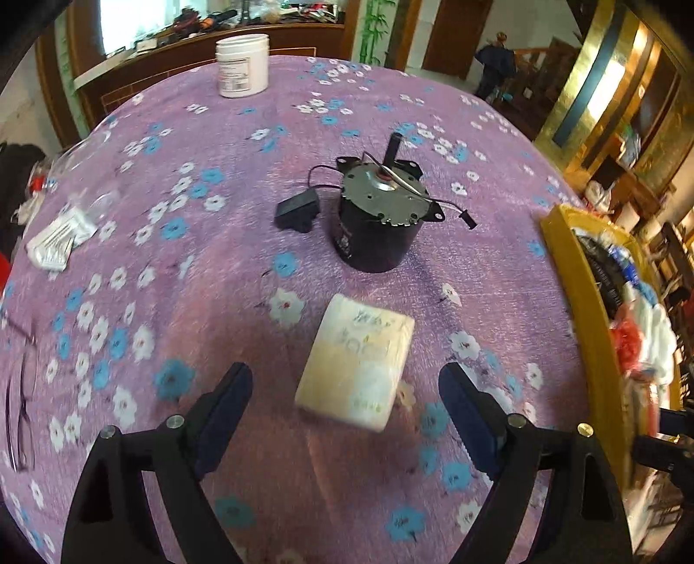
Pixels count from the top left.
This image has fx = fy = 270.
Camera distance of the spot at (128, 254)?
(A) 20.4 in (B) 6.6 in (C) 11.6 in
B
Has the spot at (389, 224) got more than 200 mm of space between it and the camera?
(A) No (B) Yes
A
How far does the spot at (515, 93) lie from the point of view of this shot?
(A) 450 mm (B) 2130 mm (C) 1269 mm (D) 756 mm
B
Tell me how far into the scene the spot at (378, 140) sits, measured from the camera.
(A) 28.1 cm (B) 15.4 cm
A
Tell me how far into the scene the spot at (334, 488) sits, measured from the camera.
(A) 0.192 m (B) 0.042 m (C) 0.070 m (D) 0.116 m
D
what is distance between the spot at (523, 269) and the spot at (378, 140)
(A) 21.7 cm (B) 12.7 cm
A
